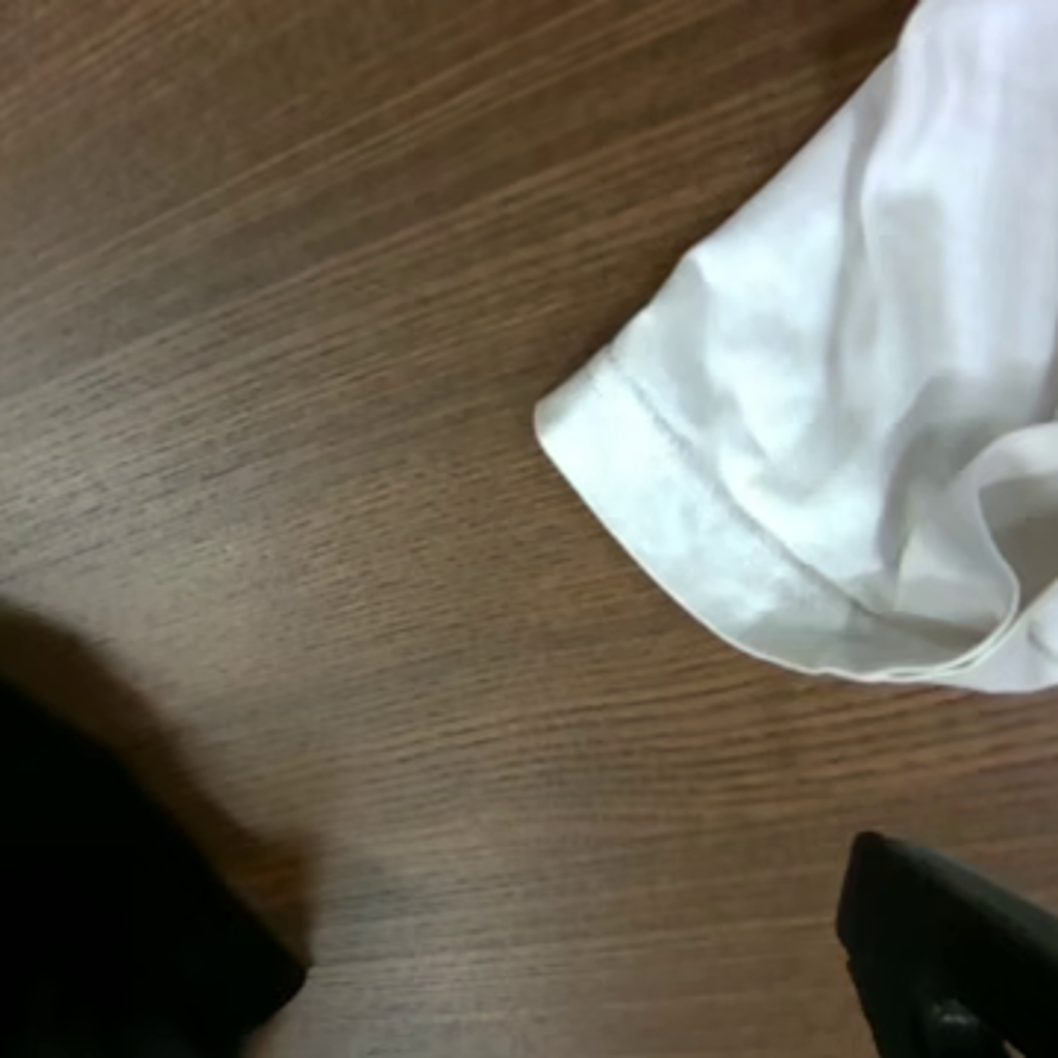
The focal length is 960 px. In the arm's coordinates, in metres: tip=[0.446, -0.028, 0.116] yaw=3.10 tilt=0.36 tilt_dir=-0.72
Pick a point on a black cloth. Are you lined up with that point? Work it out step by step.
Black cloth: at (104, 956)
Going straight down, the gripper lands at: (565, 573)
Error right in the picture: about -0.119 m
Error up in the picture: about -0.115 m
Picture right, in the arm's axes = (cos(yaw), sin(yaw)) = (cos(3.10), sin(3.10)) = (-0.999, 0.042)
Picture up, in the arm's axes = (-sin(yaw), cos(yaw)) = (-0.042, -0.999)
Move = error right * picture right + error up * picture up = -0.119 * (-0.999, 0.042) + (-0.115) * (-0.042, -0.999) = (0.124, 0.110) m
Goal = tip + move = (0.446, -0.028) + (0.124, 0.110) = (0.570, 0.082) m
Distance to move = sqrt(0.124^2 + 0.110^2) = 0.166 m
Lined up (within 0.02 m)? 0.166 >= 0.02, so no
